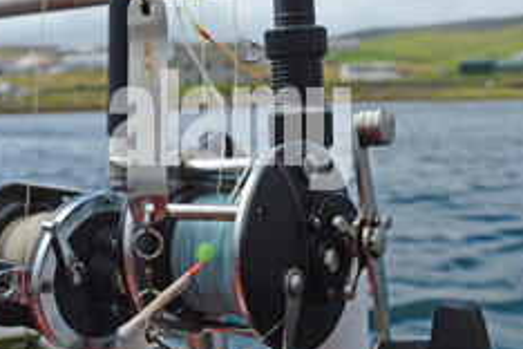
The depth of the silver fishing reel @ (251,251) is 24.1 in.
The distance between the lens and the surface at (74,229) is 29.4 in.
Looking through the camera, the surface at (298,144) is about 25.9 in away.
In this image, the depth of the surface at (179,171) is roughly 27.7 in.
